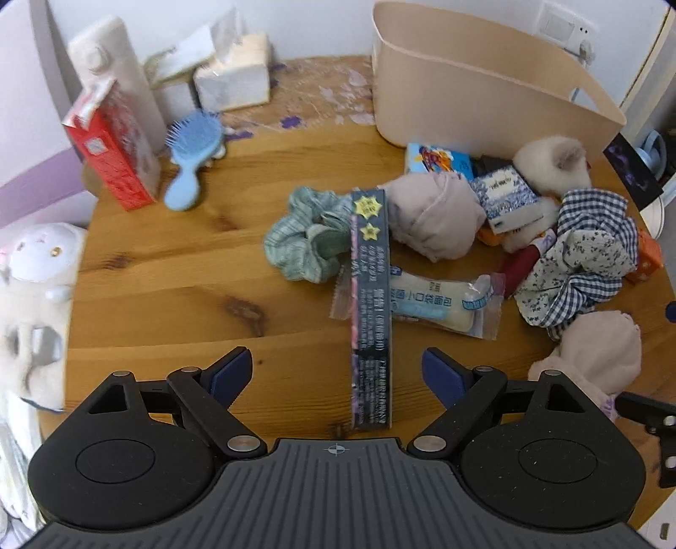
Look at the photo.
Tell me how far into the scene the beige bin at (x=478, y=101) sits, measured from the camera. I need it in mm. About 223 mm
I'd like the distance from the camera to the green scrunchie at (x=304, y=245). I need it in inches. About 8.7 in
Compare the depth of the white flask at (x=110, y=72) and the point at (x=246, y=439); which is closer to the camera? The point at (x=246, y=439)
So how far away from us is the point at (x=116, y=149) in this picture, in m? About 0.205 m
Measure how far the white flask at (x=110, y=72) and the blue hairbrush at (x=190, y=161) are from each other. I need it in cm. About 13.3 cm
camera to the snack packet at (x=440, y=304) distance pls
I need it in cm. About 21.8 cm
